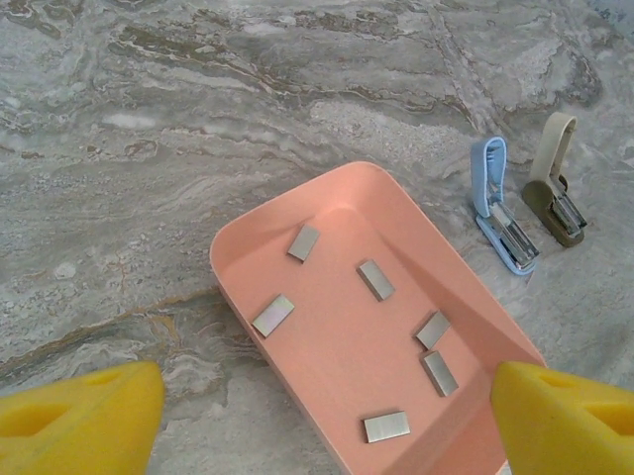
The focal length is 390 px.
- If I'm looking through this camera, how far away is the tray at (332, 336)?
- Close to 24.1 cm.
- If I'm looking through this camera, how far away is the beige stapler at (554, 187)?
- Close to 32.8 cm.
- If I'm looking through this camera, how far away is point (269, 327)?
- Close to 22.9 cm.
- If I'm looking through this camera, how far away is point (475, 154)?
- Close to 29.0 cm.
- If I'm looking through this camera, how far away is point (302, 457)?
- Close to 20.8 cm.
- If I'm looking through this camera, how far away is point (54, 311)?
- Close to 20.6 cm.
